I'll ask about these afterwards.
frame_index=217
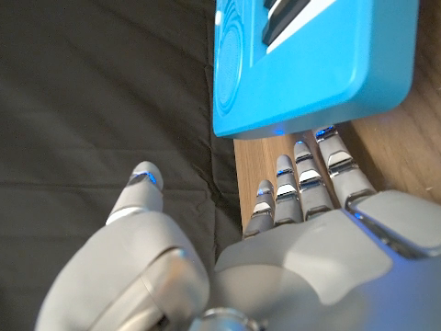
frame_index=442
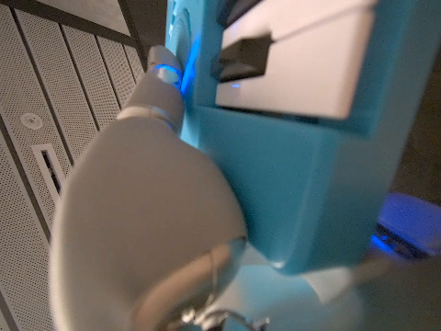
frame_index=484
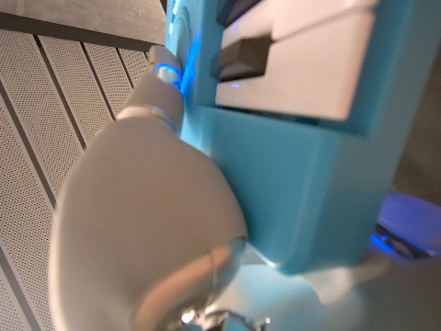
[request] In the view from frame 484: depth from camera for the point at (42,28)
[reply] Approx. 1140 millimeters.
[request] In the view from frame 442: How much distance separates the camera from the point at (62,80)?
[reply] Approx. 1234 millimeters.
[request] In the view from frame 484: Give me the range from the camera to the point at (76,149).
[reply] Approx. 1092 millimeters.
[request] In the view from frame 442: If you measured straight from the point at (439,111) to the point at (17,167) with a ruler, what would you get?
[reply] Approx. 1471 millimeters.
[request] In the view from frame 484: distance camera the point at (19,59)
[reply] Approx. 1042 millimeters.
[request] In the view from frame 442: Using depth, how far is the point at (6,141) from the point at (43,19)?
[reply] Approx. 674 millimeters.
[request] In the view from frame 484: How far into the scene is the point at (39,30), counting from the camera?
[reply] Approx. 1131 millimeters.
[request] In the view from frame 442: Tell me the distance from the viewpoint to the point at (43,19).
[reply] Approx. 1231 millimeters.
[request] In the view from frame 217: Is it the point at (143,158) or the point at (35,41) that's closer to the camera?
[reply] The point at (143,158).
